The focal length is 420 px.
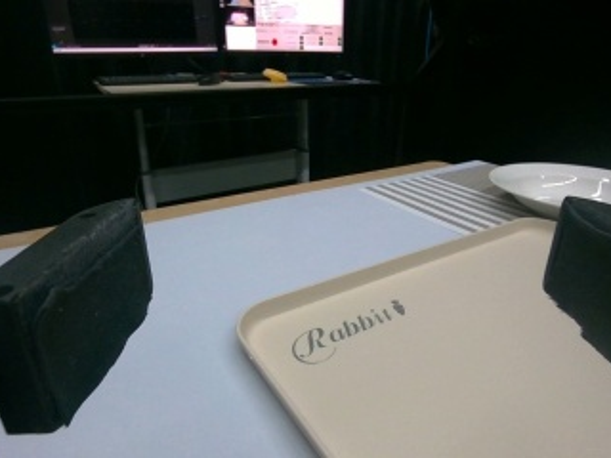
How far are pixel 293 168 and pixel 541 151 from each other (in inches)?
47.91

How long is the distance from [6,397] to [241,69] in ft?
6.28

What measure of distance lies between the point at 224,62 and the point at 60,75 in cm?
61.8

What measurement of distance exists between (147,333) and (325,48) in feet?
6.05

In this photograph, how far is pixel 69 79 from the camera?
1.46m

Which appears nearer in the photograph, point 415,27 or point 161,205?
point 161,205

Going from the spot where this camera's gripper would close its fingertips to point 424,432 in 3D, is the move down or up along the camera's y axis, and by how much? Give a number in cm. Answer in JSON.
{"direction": "down", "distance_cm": 10.6}

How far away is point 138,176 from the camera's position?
1.79m

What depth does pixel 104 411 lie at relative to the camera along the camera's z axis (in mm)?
236

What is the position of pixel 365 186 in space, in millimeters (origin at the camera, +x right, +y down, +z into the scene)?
(92, -66, 633)

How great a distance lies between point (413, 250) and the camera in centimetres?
42.7

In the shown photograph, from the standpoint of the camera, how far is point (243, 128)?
195.3 cm

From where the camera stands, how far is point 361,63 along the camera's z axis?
6.749ft

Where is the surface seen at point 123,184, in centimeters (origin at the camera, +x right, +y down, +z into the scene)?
(-77.4, -19.1, 178.6)

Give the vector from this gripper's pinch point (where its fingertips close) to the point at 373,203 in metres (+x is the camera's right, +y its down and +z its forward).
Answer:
(0.079, -0.037, 0.448)

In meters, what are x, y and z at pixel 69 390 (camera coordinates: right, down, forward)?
(-0.035, 0.024, 0.063)

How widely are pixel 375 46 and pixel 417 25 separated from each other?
10.53 inches

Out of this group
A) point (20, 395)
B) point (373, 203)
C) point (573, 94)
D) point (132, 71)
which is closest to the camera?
point (20, 395)

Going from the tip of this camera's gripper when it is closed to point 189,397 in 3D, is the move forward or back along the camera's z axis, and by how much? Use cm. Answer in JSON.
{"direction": "forward", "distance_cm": 13.4}

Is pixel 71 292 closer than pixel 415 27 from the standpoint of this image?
Yes

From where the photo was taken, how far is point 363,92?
1514mm

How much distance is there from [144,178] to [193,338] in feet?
5.15

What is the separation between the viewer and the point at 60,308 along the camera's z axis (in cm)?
6.1

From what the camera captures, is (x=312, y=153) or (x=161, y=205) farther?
(x=312, y=153)

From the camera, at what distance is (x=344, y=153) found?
2178 millimetres

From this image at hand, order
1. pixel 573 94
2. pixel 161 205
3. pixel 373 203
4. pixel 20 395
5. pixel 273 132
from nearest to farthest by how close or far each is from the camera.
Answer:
pixel 20 395 < pixel 373 203 < pixel 573 94 < pixel 161 205 < pixel 273 132

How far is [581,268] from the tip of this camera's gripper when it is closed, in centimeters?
5.2
